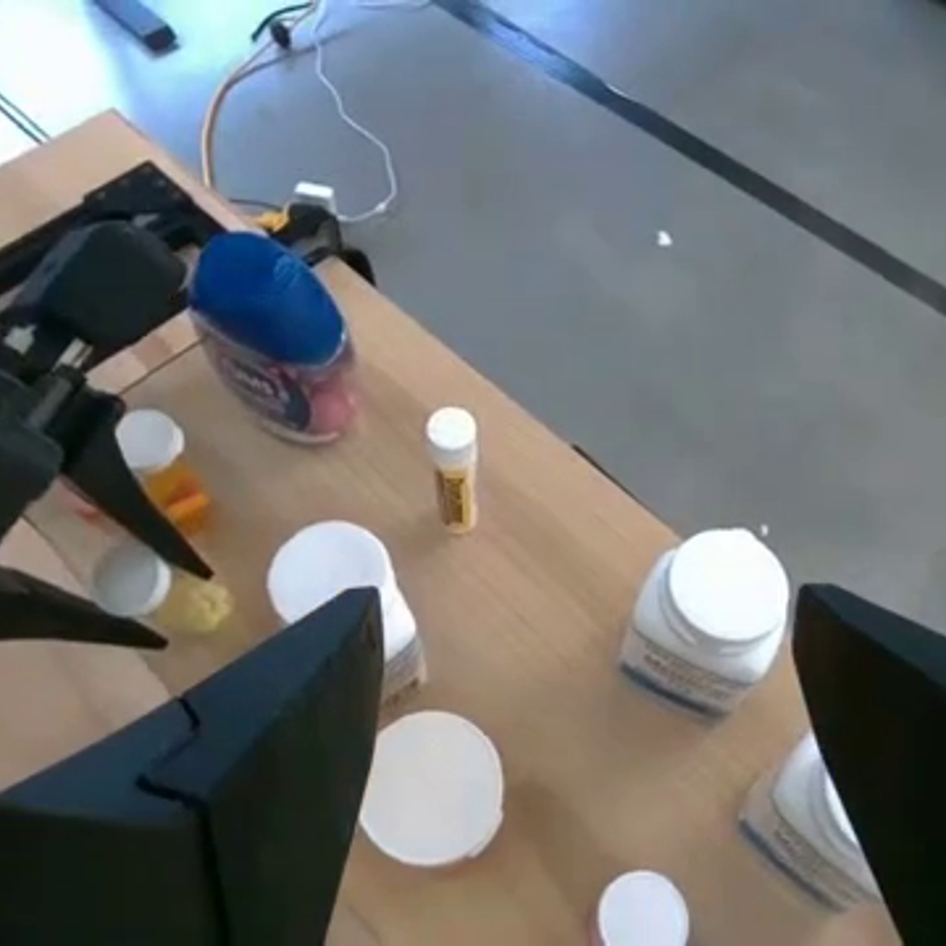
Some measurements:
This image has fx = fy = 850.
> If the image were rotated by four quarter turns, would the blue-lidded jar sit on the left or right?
Left.
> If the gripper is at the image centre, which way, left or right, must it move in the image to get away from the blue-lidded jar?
Right.
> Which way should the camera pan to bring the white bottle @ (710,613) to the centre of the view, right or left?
Right.
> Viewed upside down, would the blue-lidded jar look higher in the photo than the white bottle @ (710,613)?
No.
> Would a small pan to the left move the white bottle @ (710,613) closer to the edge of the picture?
Yes.
